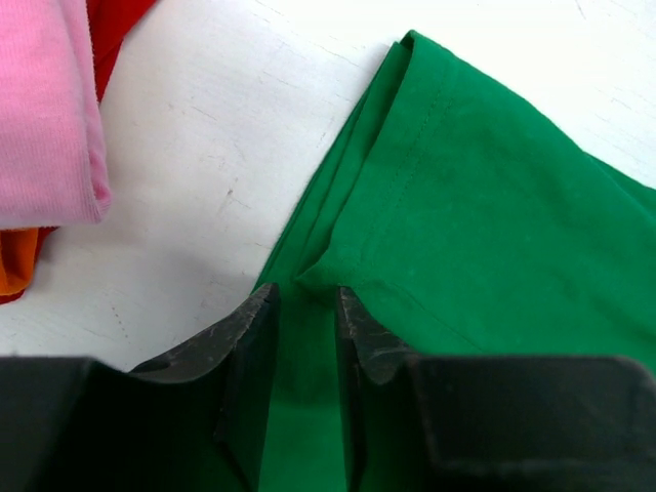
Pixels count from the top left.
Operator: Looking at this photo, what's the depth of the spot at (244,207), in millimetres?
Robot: Roughly 167 mm
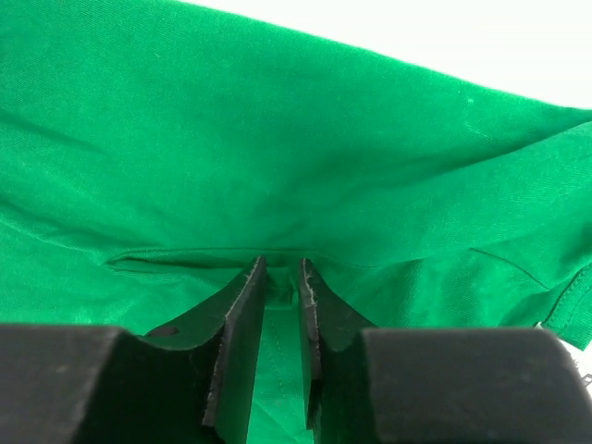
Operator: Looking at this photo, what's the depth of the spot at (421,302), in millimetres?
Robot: Roughly 154 mm
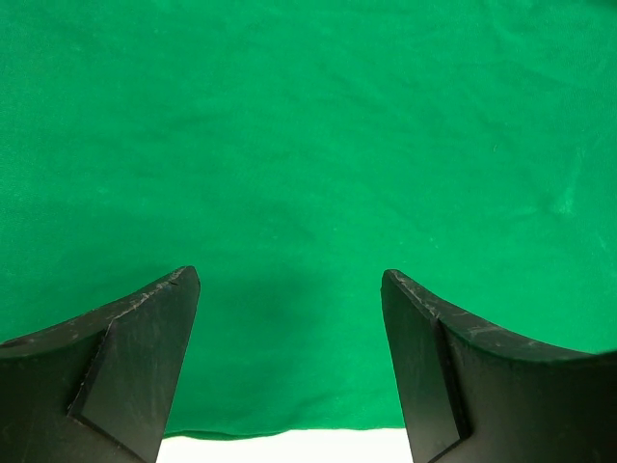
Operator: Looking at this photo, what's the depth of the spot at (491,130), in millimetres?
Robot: Roughly 231 mm
